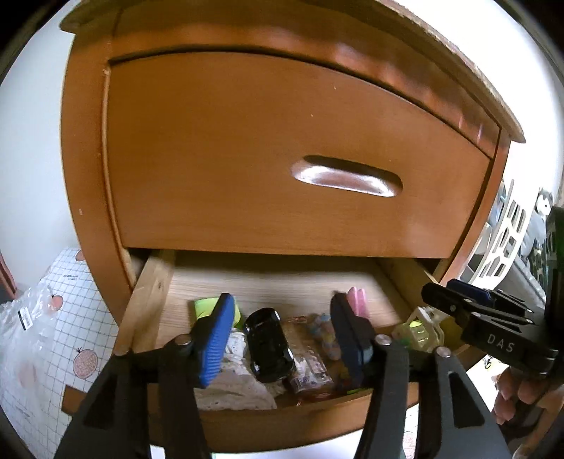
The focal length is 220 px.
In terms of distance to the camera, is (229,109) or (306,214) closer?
(229,109)

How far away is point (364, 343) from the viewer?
75 mm

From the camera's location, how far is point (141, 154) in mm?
116

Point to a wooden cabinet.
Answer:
(87, 141)

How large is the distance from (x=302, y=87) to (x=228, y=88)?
46mm

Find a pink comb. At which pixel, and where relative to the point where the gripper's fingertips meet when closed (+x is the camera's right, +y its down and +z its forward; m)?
(357, 300), offset (0.098, 0.039, 0.128)

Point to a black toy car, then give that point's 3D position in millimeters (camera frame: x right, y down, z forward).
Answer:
(268,343), at (-11, 83, 163)

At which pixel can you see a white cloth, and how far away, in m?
(236, 385), 0.126 m

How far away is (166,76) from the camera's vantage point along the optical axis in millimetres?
90

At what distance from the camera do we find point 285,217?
0.162m

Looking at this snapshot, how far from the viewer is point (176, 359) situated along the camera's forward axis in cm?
6.3

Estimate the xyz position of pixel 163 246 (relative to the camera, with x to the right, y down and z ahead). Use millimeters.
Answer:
(-95, 3, 157)

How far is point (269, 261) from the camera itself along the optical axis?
32.1 centimetres

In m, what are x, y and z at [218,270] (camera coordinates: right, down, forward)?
(-0.086, 0.038, 0.287)

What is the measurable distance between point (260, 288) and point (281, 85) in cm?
23.0

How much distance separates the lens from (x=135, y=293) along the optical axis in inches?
6.11

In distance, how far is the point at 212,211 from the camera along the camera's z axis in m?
0.150

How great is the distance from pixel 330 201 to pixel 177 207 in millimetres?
115

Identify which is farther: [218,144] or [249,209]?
[249,209]

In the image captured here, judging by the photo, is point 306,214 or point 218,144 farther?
point 306,214

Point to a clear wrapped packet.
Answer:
[311,367]
